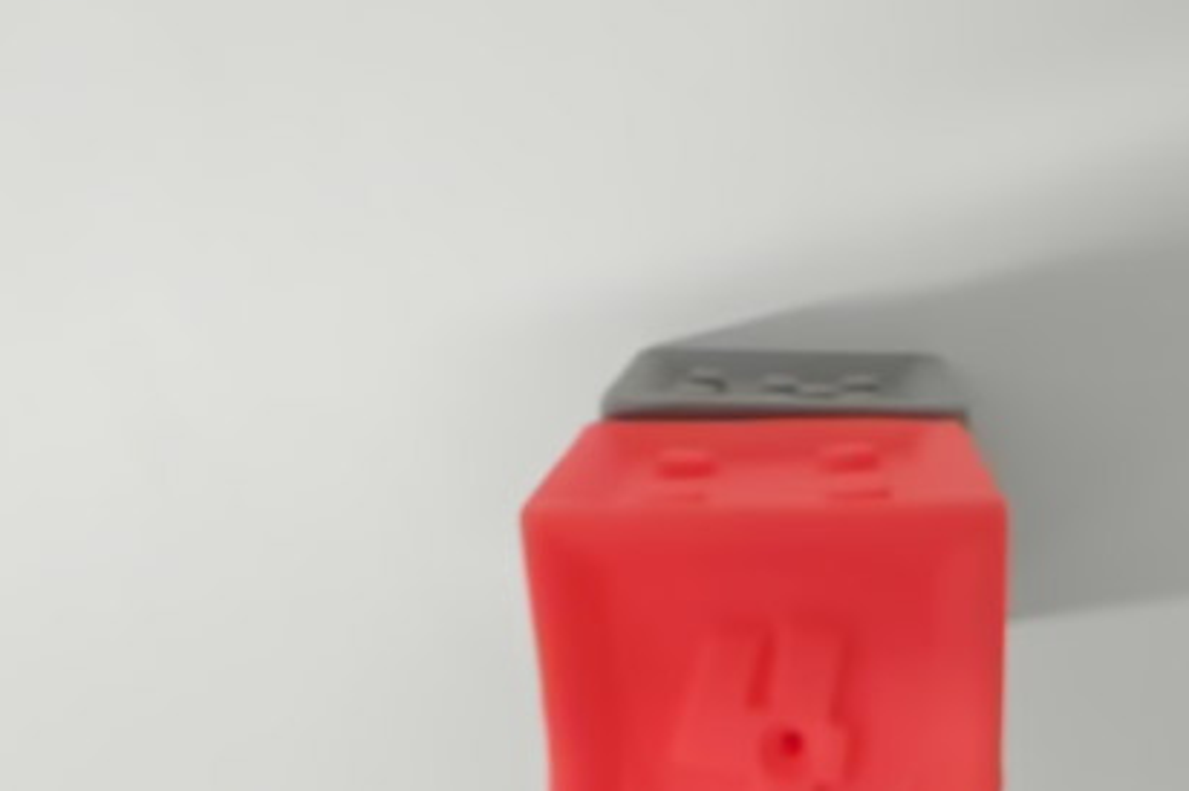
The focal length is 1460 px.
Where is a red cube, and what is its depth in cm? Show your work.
Pixel: (769, 593)
Edges: (543, 679), (999, 673)
Size in pixels = sqrt((999 - 543)^2 + (679 - 673)^2) = 456 px
True size: about 5.1 cm
Depth = focal length * true size / size in pixels = 1460 * 5.1 / 456 = 16.3 cm
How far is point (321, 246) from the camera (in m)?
0.255
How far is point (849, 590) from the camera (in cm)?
16.2
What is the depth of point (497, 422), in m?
0.263
